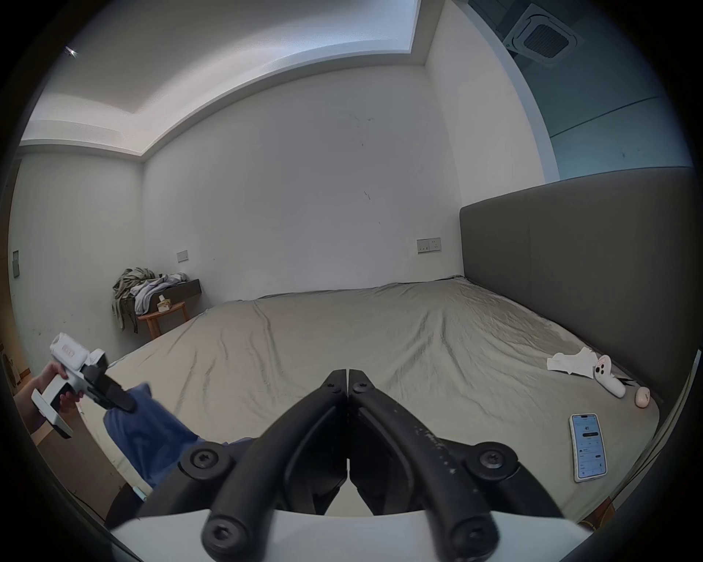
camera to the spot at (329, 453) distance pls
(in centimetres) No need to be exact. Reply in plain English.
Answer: The estimated depth of the spot at (329, 453) from the camera is 7 centimetres.
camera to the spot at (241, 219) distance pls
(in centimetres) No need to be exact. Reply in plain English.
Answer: The estimated depth of the spot at (241, 219) from the camera is 149 centimetres.
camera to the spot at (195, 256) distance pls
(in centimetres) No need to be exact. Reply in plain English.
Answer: The estimated depth of the spot at (195, 256) from the camera is 159 centimetres.
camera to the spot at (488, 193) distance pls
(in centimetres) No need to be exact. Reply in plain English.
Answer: The estimated depth of the spot at (488, 193) from the camera is 95 centimetres.
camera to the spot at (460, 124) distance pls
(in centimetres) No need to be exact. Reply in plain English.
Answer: The estimated depth of the spot at (460, 124) from the camera is 99 centimetres.
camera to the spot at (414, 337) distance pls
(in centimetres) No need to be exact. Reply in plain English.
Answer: The estimated depth of the spot at (414, 337) from the camera is 69 centimetres.
